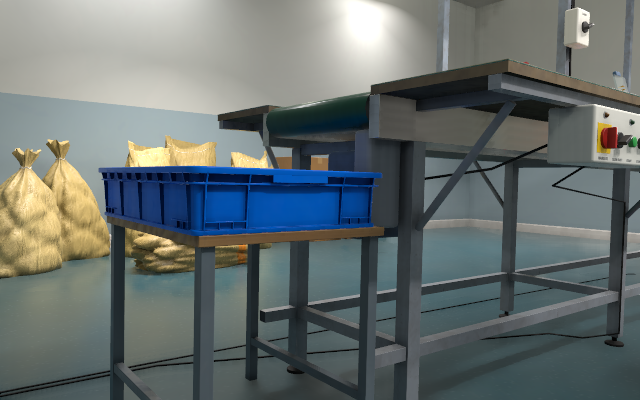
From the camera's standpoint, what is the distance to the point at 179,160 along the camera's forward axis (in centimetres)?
404.4

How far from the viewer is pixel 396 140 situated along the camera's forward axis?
1114 mm

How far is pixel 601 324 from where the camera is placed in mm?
2066

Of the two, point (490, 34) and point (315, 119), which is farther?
point (490, 34)

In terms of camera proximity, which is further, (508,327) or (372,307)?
(508,327)

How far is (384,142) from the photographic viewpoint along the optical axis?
3.612ft

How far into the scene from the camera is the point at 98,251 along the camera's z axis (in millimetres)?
3461

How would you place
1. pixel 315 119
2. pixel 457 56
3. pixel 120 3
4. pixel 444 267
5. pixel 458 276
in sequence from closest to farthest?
pixel 315 119 < pixel 458 276 < pixel 444 267 < pixel 120 3 < pixel 457 56

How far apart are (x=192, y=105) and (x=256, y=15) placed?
1.063 meters

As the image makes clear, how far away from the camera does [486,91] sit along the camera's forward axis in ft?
3.197

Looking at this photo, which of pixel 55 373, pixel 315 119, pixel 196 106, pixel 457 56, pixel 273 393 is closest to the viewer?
pixel 315 119

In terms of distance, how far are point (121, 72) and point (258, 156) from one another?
1367 millimetres

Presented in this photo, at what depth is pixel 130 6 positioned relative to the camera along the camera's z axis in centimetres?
399.9

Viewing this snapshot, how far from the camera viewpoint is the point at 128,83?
158.08 inches

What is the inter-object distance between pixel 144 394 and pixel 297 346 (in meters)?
0.527

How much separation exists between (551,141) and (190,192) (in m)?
0.702

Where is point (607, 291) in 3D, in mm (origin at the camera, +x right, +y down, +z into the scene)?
(992, 316, 1781)

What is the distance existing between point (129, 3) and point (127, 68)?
0.500 meters

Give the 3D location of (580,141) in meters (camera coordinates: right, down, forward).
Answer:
(0.493, -0.111, 0.977)

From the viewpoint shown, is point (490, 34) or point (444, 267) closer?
point (444, 267)

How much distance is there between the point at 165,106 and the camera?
420.2 cm

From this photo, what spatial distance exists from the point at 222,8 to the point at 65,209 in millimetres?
2223

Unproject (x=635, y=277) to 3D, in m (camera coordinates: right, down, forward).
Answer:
(1.934, 0.475, 3.166)
